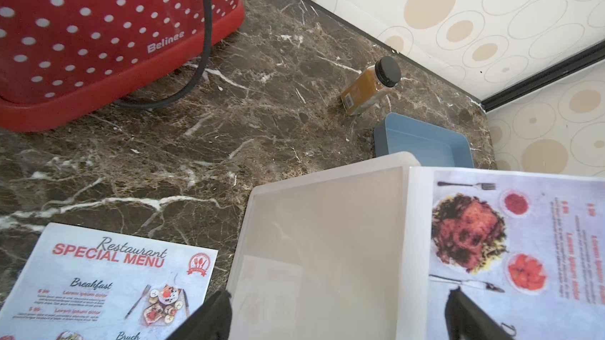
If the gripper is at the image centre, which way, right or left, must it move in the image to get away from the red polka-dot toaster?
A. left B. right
B
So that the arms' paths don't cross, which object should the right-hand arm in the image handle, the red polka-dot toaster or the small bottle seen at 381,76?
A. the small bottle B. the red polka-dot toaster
A
